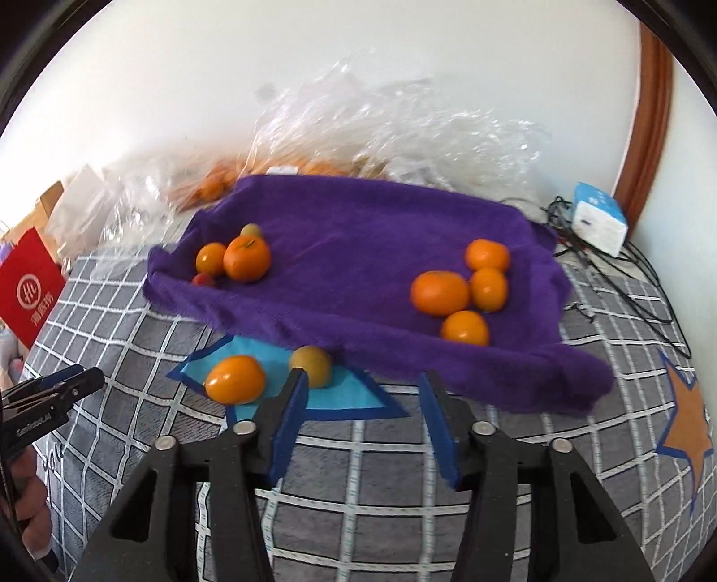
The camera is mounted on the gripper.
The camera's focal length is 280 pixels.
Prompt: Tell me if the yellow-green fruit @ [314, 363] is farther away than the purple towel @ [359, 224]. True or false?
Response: false

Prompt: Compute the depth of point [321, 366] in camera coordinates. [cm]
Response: 16.2 cm

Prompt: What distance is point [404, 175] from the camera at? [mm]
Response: 309 mm

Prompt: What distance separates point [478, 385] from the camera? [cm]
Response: 15.6 cm

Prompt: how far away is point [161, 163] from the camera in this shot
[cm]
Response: 29.4 cm

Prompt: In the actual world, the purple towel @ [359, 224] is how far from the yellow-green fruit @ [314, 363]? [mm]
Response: 176 mm

